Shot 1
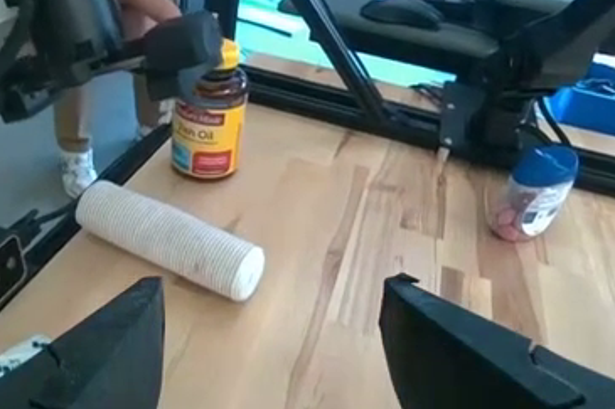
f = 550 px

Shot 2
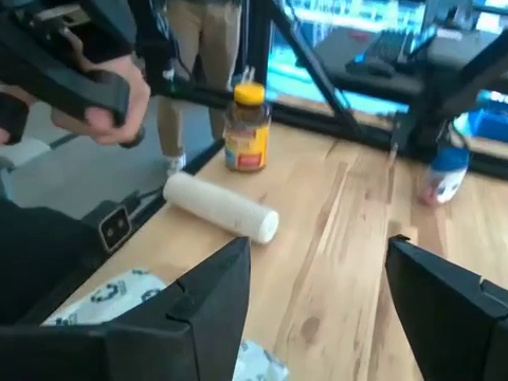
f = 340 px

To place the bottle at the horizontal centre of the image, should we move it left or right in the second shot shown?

left

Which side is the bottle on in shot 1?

left

